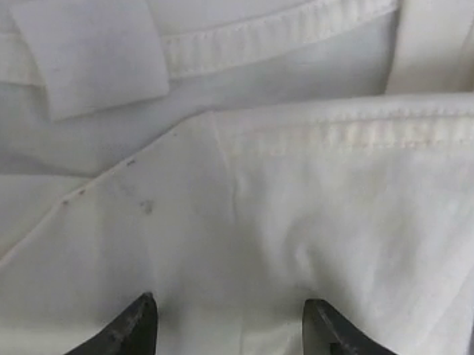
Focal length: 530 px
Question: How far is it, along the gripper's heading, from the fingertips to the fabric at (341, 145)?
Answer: 0.023 m

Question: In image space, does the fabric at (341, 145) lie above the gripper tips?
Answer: yes

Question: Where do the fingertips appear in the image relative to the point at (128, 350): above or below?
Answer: above

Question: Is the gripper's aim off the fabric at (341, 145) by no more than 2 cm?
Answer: no

